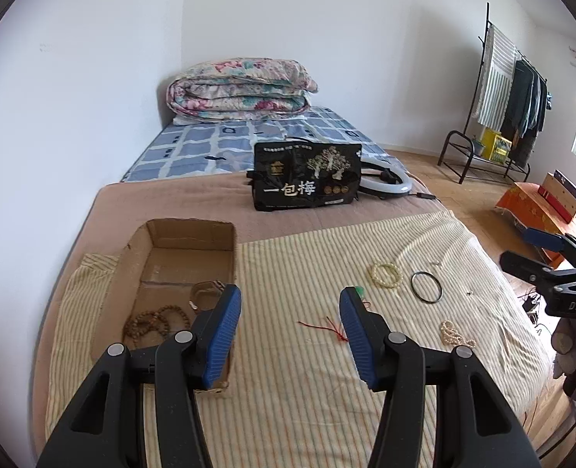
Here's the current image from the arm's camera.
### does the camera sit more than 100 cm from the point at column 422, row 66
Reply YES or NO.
YES

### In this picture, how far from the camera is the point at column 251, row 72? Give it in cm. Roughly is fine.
Roughly 91 cm.

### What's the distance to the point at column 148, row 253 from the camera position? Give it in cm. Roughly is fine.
Its depth is about 36 cm.

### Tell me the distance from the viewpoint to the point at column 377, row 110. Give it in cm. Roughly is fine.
Approximately 162 cm.

